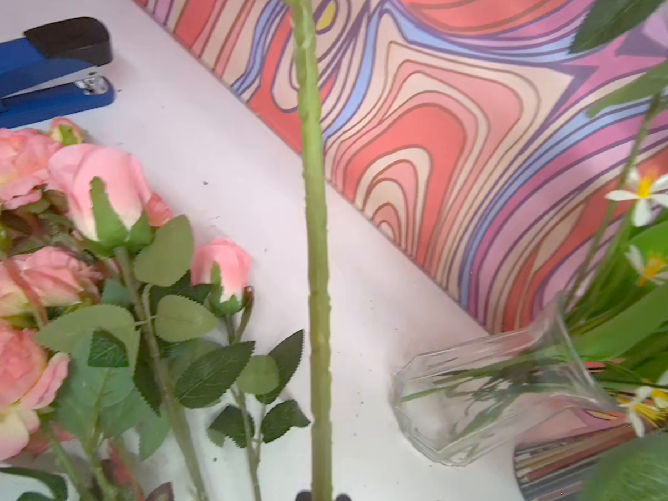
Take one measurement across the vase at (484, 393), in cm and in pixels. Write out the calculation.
Physical size: about 17.1 cm
Edges: (401, 428), (578, 356)
Size in pixels = sqrt((578 - 401)^2 + (428 - 356)^2) = 191 px
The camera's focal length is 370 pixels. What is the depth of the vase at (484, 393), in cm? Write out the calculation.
Depth = focal length * physical size / size in pixels = 370 * 17.1 / 191 = 33.1 cm
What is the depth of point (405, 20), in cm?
40.1
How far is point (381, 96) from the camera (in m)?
0.454
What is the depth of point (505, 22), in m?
0.373
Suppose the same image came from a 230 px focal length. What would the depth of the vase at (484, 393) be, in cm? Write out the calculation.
Depth = focal length * physical size / size in pixels = 230 * 17.1 / 191 = 20.6 cm
